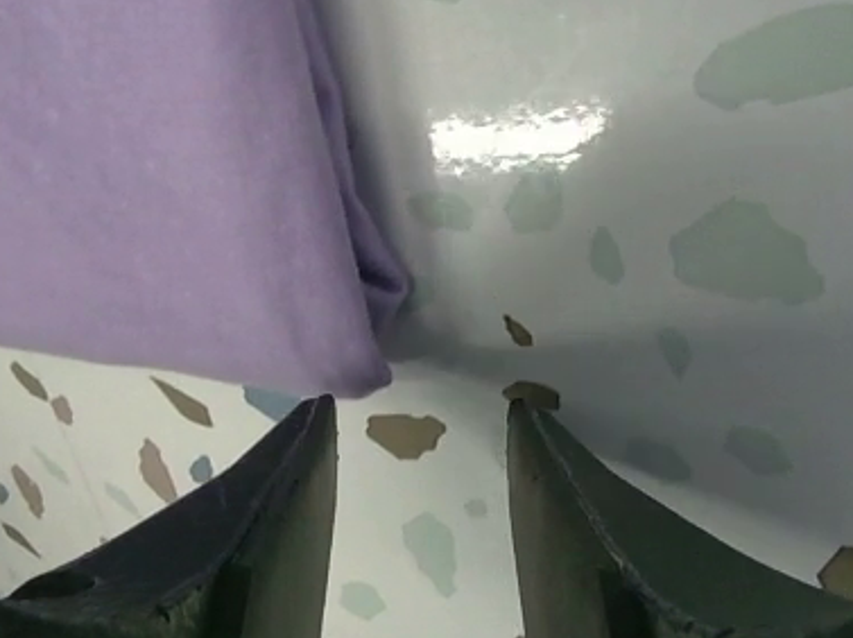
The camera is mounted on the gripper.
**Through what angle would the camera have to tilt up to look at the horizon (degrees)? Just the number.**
47

